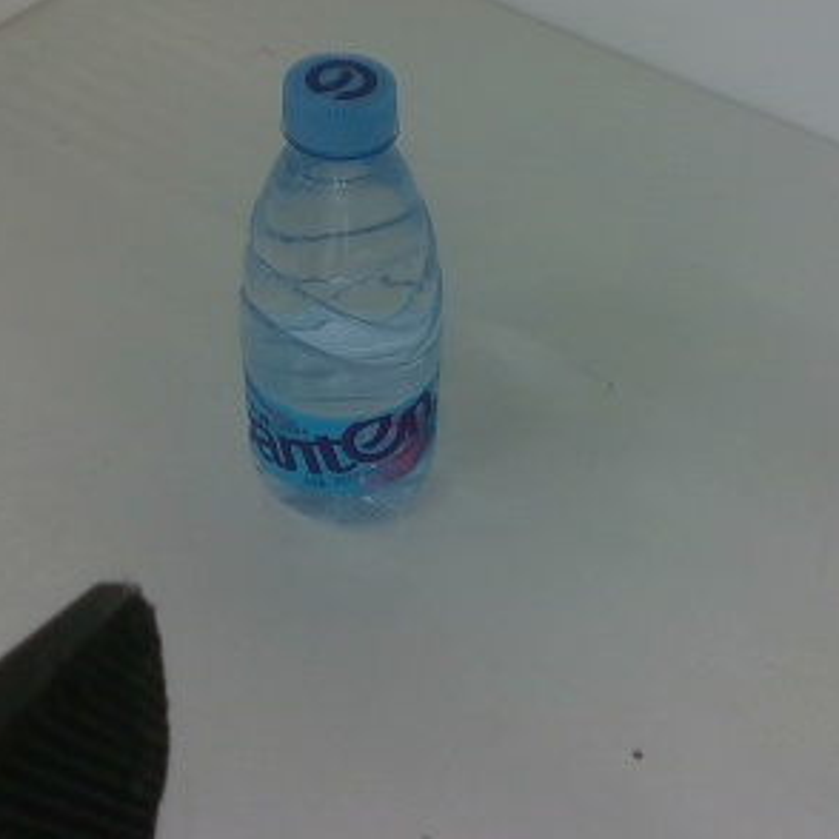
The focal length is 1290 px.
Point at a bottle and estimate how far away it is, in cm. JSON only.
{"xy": [343, 266], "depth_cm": 38.1}
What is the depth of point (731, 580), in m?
0.45
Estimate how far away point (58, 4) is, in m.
0.69
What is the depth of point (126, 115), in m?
0.62
